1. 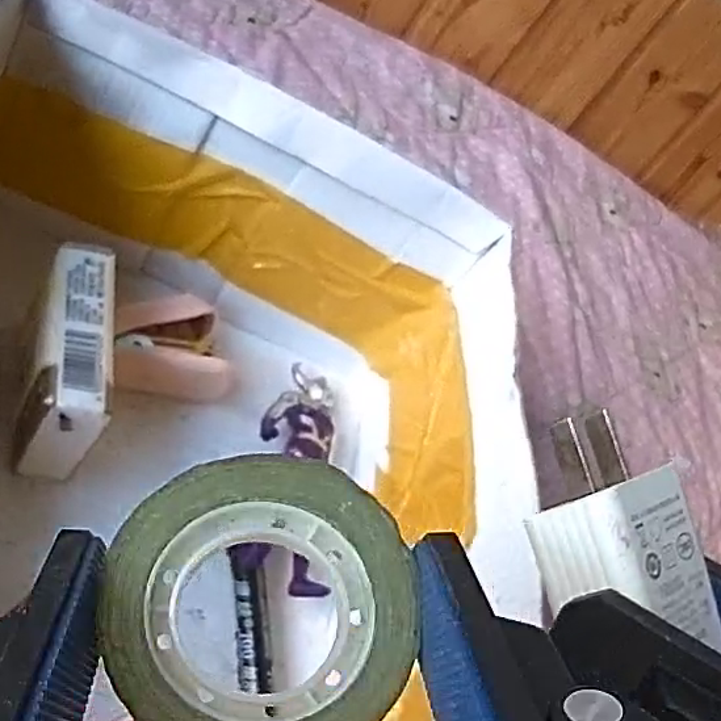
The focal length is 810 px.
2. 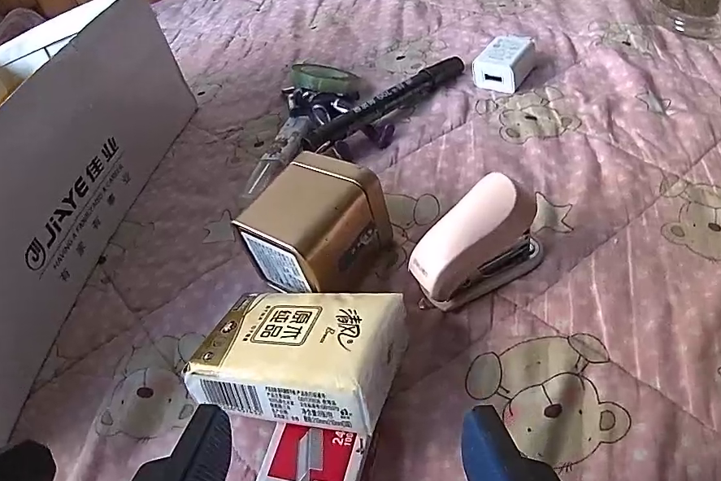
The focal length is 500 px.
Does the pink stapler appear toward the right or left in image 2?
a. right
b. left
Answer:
a
